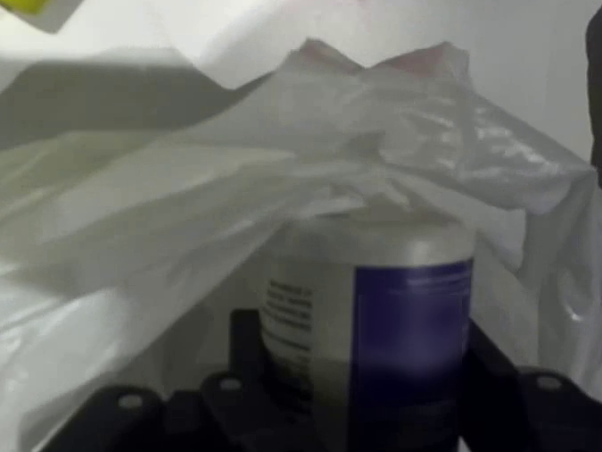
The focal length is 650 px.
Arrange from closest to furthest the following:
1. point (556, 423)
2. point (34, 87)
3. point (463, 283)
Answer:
point (556, 423) < point (463, 283) < point (34, 87)

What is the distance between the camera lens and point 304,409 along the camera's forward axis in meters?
0.134

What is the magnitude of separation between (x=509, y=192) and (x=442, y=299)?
6.4cm

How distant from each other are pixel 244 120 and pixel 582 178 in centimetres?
9.5

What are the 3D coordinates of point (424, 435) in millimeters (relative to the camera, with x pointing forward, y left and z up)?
(132, -25, -42)

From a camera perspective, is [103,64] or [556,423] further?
[103,64]

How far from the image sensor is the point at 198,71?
0.187 metres

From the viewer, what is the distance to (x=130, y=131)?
0.585 ft

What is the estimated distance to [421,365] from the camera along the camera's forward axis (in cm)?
13.0

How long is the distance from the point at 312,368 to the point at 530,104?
14.6 cm

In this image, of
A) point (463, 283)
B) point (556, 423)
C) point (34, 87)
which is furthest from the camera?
point (34, 87)

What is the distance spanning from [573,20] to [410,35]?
0.202 feet

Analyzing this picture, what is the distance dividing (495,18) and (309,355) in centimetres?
14.1

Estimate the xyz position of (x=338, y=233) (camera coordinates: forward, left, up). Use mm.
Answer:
(128, -7, -2)

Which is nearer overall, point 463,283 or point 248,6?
point 463,283

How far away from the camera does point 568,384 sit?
0.429 feet

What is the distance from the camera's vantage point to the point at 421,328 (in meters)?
0.129

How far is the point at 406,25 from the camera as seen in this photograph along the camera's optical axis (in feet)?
0.685

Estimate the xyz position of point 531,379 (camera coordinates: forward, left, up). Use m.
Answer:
(0.132, -0.044, -0.030)

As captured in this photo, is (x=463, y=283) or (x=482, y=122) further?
(x=482, y=122)

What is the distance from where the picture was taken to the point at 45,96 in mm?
172

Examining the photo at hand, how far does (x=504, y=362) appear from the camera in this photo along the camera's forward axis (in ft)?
0.464
